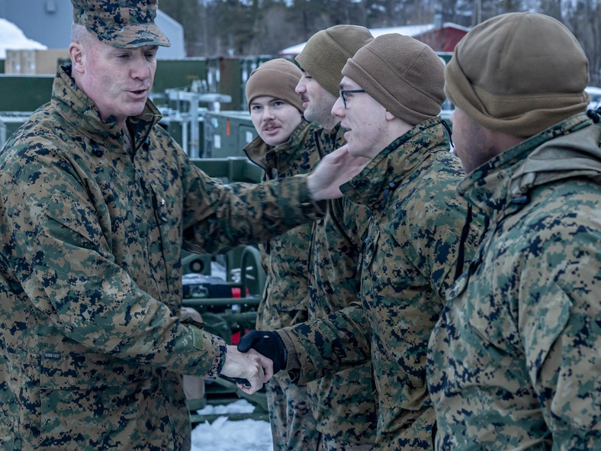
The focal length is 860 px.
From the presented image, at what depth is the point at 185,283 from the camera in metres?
5.38

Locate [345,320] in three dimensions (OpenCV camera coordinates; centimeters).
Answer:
(14, 29, 267)

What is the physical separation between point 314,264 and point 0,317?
3.24 ft

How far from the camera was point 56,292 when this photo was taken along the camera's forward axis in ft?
7.79

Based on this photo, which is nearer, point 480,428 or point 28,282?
point 480,428

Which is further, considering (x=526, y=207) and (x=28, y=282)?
(x=28, y=282)

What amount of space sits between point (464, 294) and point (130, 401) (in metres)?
1.30

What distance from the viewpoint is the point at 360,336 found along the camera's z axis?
2.64 m

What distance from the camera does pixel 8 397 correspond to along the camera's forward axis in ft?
8.30

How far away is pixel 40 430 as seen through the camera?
2.49m

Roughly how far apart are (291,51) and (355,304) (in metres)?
31.7

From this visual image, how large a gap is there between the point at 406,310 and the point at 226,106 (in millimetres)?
15193

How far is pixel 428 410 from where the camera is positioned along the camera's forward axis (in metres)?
2.28

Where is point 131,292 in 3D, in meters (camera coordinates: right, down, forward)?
(-0.47, 0.19, 2.43)

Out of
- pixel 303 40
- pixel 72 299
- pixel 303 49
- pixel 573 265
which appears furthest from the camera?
pixel 303 40

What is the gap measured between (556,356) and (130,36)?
170 centimetres

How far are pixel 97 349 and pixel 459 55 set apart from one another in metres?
1.31

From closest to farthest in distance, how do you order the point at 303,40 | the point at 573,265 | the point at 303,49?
the point at 573,265
the point at 303,49
the point at 303,40

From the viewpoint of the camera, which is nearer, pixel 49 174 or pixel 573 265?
pixel 573 265

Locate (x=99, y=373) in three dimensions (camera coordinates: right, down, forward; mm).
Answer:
(-586, 431, 2538)

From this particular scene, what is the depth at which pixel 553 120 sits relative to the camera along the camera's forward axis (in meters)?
1.65

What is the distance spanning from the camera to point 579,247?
1431mm

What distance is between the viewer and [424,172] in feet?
7.76
